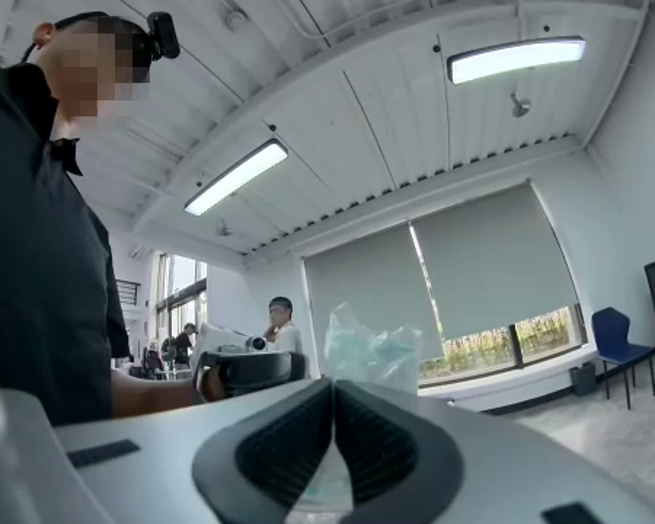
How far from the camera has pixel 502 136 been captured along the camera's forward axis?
73.89 inches

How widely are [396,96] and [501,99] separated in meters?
1.067

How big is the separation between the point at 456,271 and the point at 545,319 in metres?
1.259

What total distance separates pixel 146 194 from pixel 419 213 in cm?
328.9

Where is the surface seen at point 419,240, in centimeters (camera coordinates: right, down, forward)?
(120.8, -28.6, 272.8)

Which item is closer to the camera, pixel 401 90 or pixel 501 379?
pixel 401 90

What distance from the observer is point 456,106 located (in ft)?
5.202

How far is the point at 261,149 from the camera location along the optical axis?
1495 millimetres

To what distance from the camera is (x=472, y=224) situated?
2.444 meters

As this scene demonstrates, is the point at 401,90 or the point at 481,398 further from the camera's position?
the point at 481,398

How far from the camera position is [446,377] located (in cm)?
224.2

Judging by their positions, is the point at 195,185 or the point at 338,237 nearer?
the point at 195,185

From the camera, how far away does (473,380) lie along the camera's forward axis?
2011 mm

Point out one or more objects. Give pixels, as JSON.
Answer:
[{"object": "small package", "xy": [371, 339]}]

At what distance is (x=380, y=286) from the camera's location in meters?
2.849

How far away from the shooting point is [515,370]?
5.958 feet

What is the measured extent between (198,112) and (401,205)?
2418mm

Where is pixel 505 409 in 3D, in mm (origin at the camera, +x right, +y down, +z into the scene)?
(1877, 1565, 1615)
